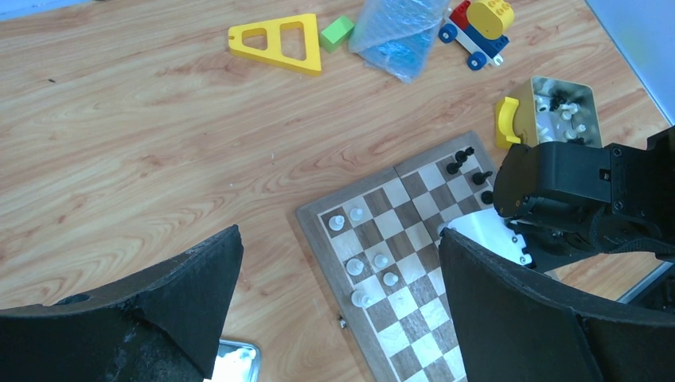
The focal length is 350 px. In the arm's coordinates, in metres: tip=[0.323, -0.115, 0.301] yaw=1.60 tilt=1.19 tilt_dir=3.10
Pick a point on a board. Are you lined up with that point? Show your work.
Board: pixel (411, 196)
Spot straight below the gripper: (299, 275)
Gap right in the image ≈ 0.140 m
Gap up in the image ≈ 0.102 m
Image right, in the arm's axes = (cos(yaw), sin(yaw)) = (cos(1.60), sin(1.60)) = (-0.029, 1.000)
Image up, in the arm's axes = (-sin(yaw), cos(yaw)) = (-1.000, -0.029)
Move = gap right × image right + gap up × image up = 0.140 × (-0.029, 1.000) + 0.102 × (-1.000, -0.029) = (-0.106, 0.137) m
Target = tip + move = (0.323, -0.115) + (-0.106, 0.137) = (0.217, 0.022) m
Distance to move = √((-0.106)² + 0.137²) = 0.173 m
Lined up (within 0.02 m)? 0.173 ≥ 0.02, so no
